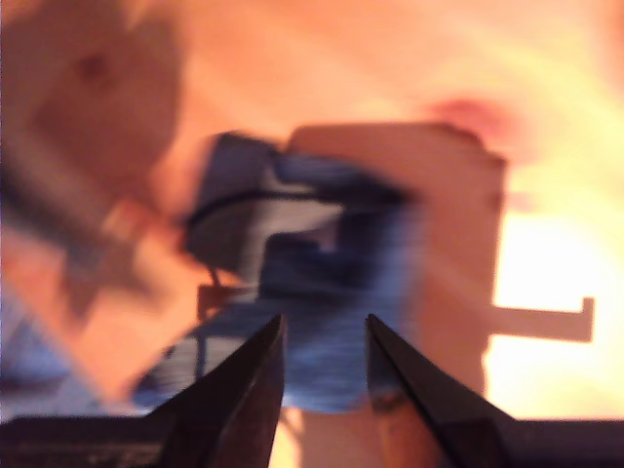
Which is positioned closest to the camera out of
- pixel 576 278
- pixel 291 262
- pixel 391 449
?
pixel 391 449

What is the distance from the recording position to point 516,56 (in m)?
0.201

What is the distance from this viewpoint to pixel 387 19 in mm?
218

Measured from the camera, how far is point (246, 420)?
0.087m

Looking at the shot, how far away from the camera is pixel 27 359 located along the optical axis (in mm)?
283

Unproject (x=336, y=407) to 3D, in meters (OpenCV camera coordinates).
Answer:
(0.010, 0.086, 0.222)

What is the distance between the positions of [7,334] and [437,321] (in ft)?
0.890

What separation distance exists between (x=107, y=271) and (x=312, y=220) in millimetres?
131

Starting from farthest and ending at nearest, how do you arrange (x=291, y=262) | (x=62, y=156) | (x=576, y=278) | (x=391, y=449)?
1. (x=62, y=156)
2. (x=291, y=262)
3. (x=576, y=278)
4. (x=391, y=449)

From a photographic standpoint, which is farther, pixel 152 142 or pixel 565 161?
pixel 152 142

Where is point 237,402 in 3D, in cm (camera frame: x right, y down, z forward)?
(-1.5, 3.2, 8.3)

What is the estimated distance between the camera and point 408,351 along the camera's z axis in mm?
105

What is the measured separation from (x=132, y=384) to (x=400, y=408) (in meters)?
0.213

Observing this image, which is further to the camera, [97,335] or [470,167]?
[97,335]

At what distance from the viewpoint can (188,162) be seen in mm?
249

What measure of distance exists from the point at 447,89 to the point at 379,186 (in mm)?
55

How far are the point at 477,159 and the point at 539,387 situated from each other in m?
0.105

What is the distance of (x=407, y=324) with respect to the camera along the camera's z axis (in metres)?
0.213

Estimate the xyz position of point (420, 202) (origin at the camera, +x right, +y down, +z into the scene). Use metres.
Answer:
(0.049, -0.015, 0.212)

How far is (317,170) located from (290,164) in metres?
0.015

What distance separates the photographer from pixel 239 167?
240mm

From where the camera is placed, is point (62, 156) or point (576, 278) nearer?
point (576, 278)

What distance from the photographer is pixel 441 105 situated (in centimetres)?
21.0
